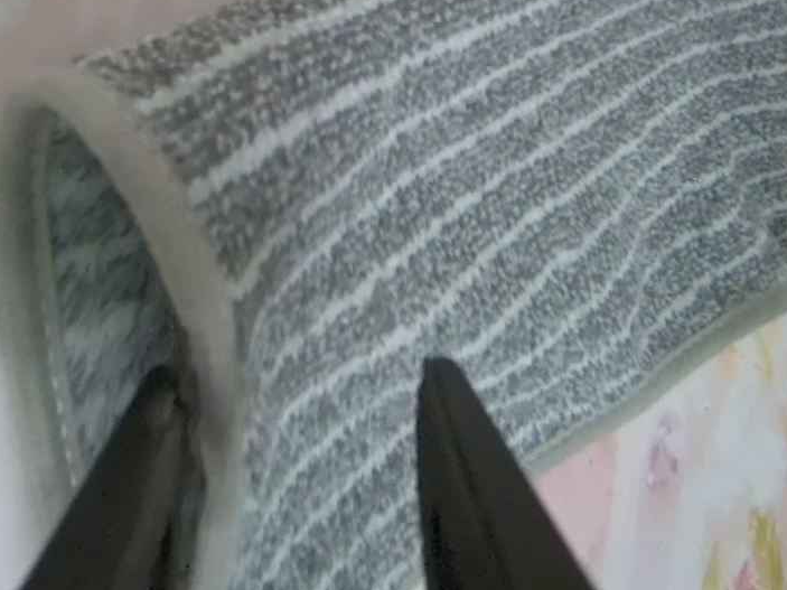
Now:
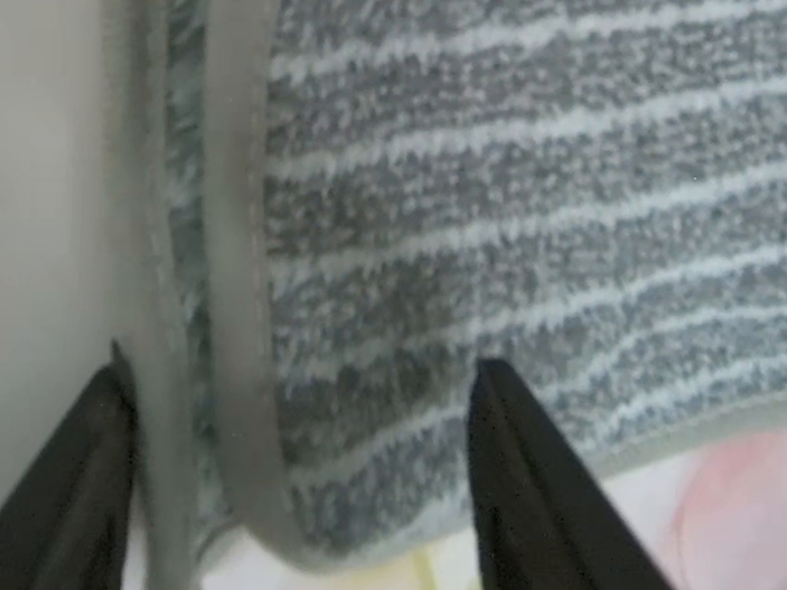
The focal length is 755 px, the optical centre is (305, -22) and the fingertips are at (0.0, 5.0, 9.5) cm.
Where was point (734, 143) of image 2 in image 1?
[494, 297]
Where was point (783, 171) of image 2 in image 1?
[525, 299]
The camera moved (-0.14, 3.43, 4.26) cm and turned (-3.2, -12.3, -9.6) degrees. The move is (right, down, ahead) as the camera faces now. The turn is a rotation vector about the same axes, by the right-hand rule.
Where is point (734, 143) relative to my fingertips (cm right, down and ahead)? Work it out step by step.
Match in image 1: (494, 297)
Lens distortion: small, but non-square pixels can throw off triangulation
Estimated depth ~ 12.1 cm
Right of the camera = (x - centre x) * depth / focal length = (734 - 305) * 12.1 / 755 = 6.9 cm
Down from the camera = (y - centre y) * depth / focal length = (143 - (-22)) * 12.1 / 755 = 2.6 cm
From the fingertips = (right, down, depth) - fingertips = (6.9, 2.6, 12.1) - (0.0, 5.0, 9.5) = (6.9, -2.4, 2.6) cm
If I closed now, would that point be between the fingertips? no
